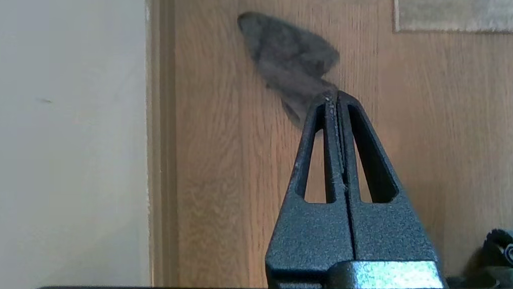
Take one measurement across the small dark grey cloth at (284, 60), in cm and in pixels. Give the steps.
Real span: about 12.9 cm
Edge pixels: (261, 76), (320, 36)
Span in pixels = sqrt((320 - 261)^2 + (76 - 36)^2) = 71 px
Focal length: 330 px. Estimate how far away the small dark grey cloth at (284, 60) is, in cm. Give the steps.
Distance from the camera = focal length * real span / span in pixels = 330 * 12.9 / 71 = 60.0 cm
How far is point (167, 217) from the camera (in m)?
0.569
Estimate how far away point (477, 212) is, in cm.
59.9
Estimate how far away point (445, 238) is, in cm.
60.2
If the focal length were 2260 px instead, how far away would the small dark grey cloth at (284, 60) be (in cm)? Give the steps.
Distance from the camera = focal length * real span / span in pixels = 2260 * 12.9 / 71 = 410.6 cm
